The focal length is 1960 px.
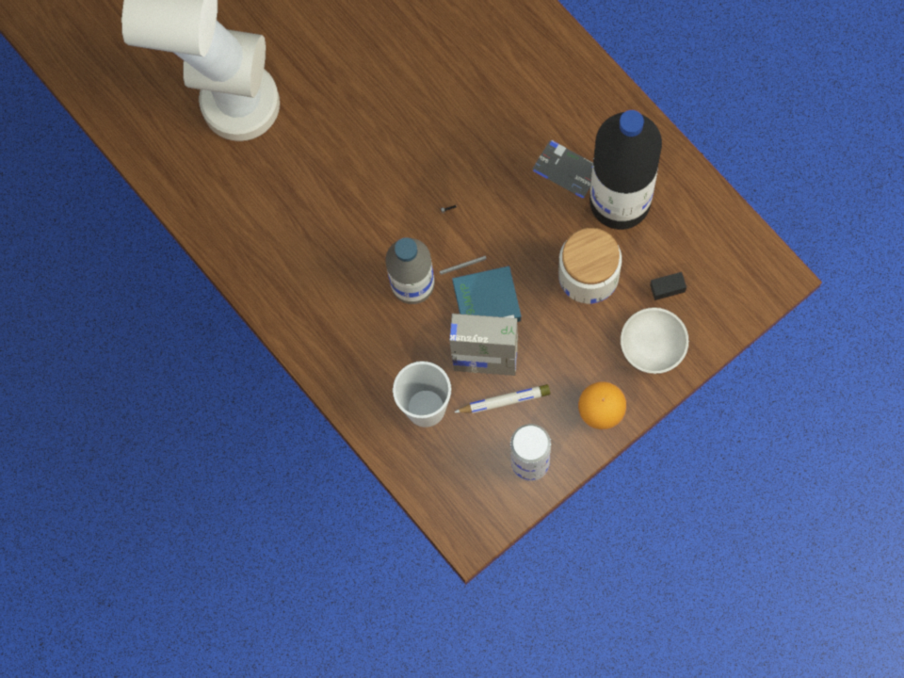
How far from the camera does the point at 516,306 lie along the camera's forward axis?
2741 millimetres

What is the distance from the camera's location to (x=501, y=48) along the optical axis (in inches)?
113.04

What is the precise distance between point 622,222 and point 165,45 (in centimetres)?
74.0

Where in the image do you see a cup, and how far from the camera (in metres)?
(423, 393), 2.736 metres

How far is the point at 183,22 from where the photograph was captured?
2323 mm

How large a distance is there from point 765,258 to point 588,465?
0.392m

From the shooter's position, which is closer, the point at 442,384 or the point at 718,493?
the point at 442,384

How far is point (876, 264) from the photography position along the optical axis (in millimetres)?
3552

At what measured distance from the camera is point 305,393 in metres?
2.748

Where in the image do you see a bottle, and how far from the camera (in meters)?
[410,270], 2.650 meters

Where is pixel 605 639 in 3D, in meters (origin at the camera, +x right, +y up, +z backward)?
(0.267, -0.522, -3.394)

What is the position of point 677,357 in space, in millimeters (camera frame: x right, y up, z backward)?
(314, -26, -2727)

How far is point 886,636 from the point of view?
337.9 centimetres

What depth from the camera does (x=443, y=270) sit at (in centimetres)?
278.0

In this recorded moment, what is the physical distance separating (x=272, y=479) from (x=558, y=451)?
2.989 ft

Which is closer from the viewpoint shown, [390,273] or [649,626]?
[390,273]

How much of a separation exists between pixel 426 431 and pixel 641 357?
1.047 feet

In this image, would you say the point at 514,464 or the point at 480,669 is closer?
the point at 514,464

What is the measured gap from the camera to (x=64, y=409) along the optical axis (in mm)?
3536
